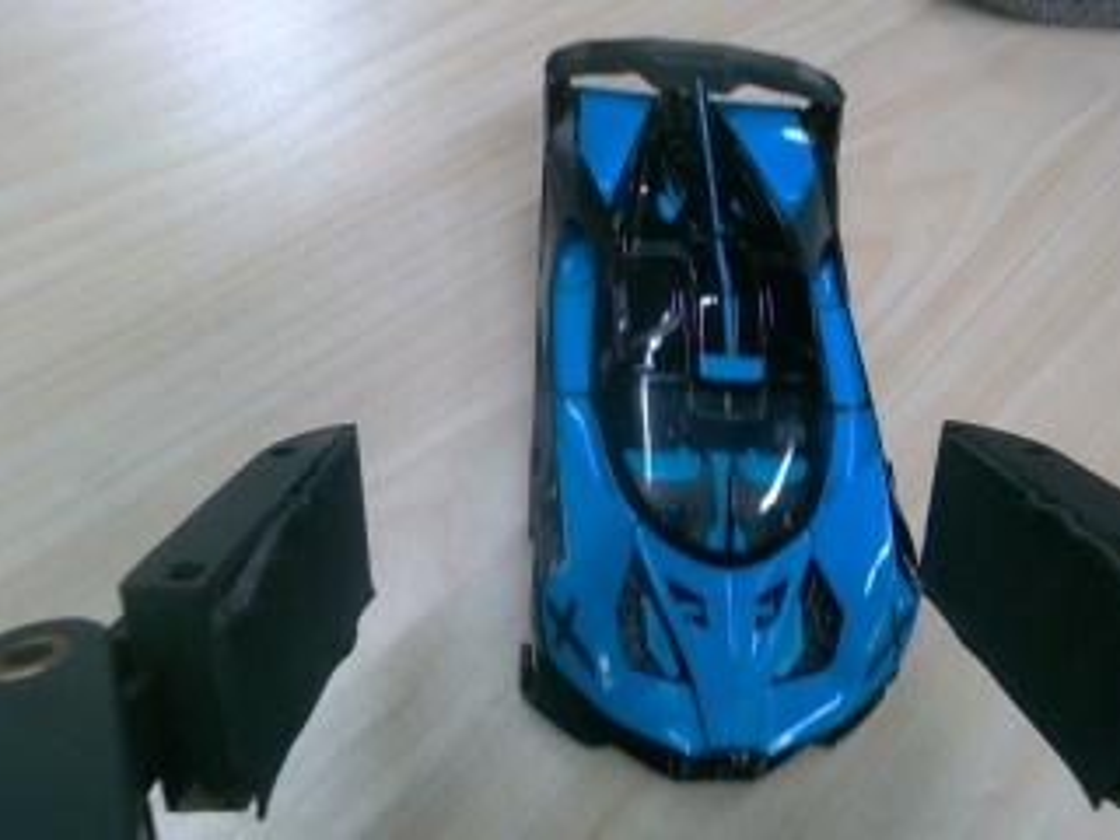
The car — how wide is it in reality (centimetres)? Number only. 6.5
